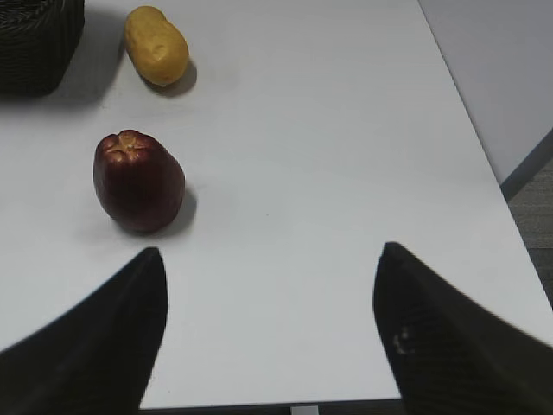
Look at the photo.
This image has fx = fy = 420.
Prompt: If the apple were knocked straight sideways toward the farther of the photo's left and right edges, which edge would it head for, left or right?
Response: right

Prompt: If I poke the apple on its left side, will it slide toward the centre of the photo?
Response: yes

